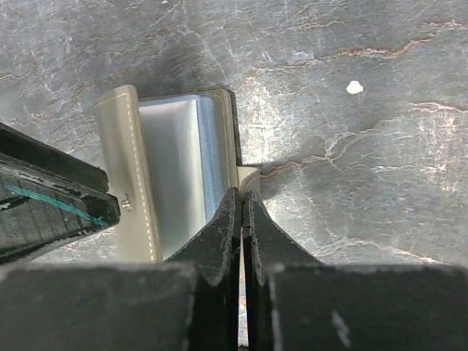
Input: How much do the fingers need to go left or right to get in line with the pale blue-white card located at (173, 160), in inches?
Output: left: 1.5 in
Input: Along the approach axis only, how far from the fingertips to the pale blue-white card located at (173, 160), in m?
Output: around 0.042 m
